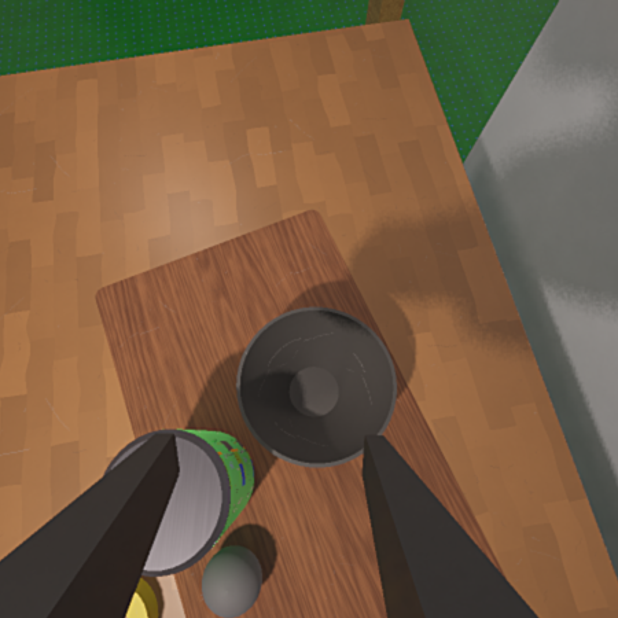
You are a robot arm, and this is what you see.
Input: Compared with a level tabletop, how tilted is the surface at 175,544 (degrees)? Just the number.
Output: 0
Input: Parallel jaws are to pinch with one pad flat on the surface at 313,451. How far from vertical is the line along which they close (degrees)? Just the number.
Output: 61
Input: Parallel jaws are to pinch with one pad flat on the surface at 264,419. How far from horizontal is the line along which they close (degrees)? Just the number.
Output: 30
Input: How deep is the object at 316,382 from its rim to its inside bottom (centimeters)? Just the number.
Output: 5
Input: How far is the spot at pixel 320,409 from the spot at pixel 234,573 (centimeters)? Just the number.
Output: 13
